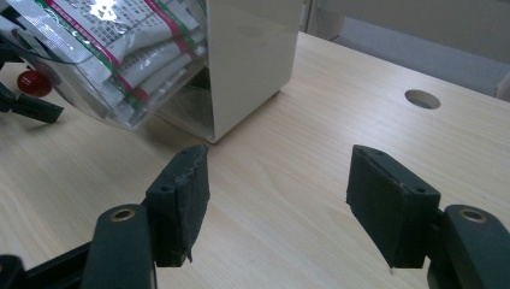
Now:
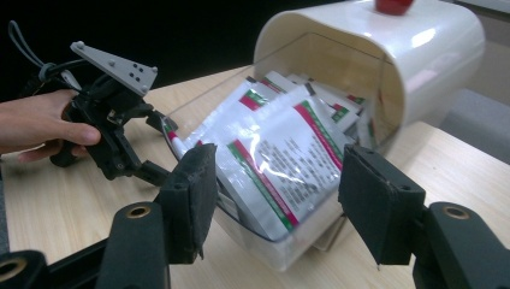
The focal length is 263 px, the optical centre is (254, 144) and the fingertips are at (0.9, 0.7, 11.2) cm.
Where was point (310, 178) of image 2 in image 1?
[123, 20]
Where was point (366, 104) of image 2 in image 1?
out of view
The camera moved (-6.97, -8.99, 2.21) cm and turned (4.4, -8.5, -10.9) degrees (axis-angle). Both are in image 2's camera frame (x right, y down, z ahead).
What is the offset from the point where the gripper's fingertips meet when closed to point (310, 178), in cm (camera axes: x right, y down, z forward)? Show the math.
Match in image 1: (123, 20)
Lens distortion: small
Corrected for the turn = (123, 20) rotated by (-4.4, 8.5, 10.9) degrees = (193, 33)
Parallax in y = 33 - 178 = -145 px
Pixels from centre = 33 - 144 = -111 px
Depth = (focal length * move down - pixels from centre * move ahead) / parallax = (263 * (-8.99) - (-111) * 2.21) / (-145) = (-2364.37 - (-245.31)) / (-145) = -2119.06 / (-145) = 14.6 cm
Right of the camera = (x - centre x) * depth / focal length = (310 - 254) * 14.6 / 263 = 3.1 cm
Down from the camera = (y - centre y) * depth / focal length = (178 - 144) * 14.6 / 263 = 1.9 cm
Offset = (right, down, depth) - fingertips = (3.1, 1.9, 14.6) - (0.9, 0.7, 11.2) = (2.2, 1.2, 3.4) cm
Between the fingers? no
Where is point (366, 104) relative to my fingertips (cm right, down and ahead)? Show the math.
Match in image 1: out of view, so can't triangulate
Depth by eye ~ 16.3 cm
Right of the camera = (x - centre x) * depth / focal length = (366 - 254) * 16.3 / 263 = 6.9 cm
Down from the camera = (y - centre y) * depth / focal length = (104 - 144) * 16.3 / 263 = -2.5 cm
Offset = (right, down, depth) - fingertips = (6.9, -2.5, 16.3) - (0.9, 0.7, 11.2) = (6.0, -3.2, 5.1) cm
Between the fingers? no
